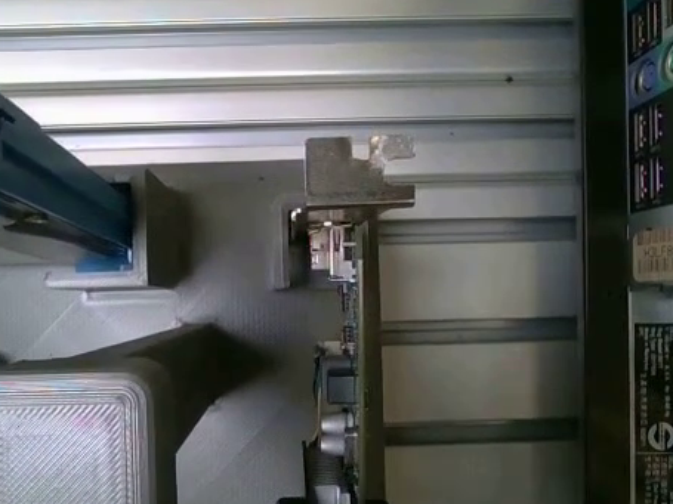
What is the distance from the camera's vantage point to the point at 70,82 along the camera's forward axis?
22.7 cm

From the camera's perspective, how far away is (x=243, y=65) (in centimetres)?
23.3

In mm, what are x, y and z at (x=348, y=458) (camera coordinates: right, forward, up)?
(3, 142, -52)

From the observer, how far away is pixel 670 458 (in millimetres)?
213

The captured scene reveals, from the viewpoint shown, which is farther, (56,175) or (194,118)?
(194,118)

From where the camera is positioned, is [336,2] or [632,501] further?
[336,2]

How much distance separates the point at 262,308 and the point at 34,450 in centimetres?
14.5

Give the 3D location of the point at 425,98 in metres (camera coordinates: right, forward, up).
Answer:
(0.035, 0.239, 0.060)

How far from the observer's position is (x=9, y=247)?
0.157 meters

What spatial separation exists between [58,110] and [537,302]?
0.204 m

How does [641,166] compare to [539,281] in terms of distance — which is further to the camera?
[539,281]

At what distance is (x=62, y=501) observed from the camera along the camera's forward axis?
0.074m

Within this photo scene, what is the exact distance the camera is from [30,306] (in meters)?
0.211

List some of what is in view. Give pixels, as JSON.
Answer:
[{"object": "gpu", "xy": [364, 361]}]

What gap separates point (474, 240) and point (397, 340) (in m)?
0.050

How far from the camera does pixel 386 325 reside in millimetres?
230

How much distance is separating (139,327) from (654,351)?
0.189m

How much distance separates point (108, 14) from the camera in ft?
0.757
